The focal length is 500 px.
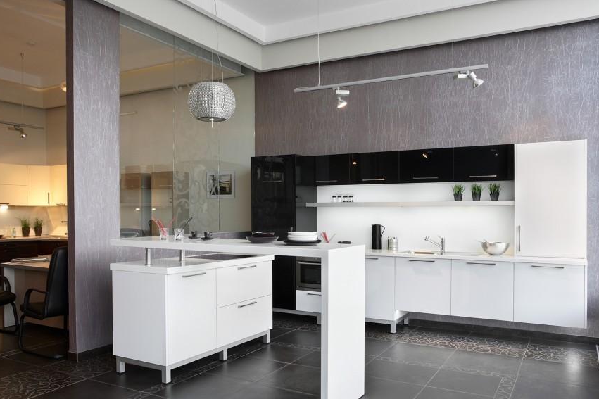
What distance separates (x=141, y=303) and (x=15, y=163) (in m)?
6.87

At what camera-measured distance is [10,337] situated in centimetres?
535

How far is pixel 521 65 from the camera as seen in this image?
551cm

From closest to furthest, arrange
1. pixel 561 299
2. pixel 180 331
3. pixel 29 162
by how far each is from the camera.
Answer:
pixel 180 331 < pixel 561 299 < pixel 29 162

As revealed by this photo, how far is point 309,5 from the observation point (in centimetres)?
604

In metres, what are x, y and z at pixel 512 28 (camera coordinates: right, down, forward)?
(2.31, -1.86, 5.42)

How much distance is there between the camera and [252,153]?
7282 mm

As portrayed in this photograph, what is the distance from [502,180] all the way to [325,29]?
2.86 m

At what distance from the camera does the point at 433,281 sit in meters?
5.48

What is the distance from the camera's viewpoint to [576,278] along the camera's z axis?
16.0 feet

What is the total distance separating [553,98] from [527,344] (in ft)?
8.53

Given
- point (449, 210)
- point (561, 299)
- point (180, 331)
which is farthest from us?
point (449, 210)

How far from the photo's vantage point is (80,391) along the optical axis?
3.74 metres

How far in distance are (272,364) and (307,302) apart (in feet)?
5.86

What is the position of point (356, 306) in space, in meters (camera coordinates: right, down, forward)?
(0.41, 0.77, 3.60)

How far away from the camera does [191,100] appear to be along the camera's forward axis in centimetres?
406

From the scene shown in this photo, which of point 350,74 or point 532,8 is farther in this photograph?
point 350,74

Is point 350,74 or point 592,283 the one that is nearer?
point 592,283

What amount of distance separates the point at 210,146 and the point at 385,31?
2.64 metres

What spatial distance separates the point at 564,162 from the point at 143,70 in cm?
453

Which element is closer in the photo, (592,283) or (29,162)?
(592,283)

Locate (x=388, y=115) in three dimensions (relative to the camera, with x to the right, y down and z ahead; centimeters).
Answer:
(112, -106, 628)

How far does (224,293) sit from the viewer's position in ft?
14.7
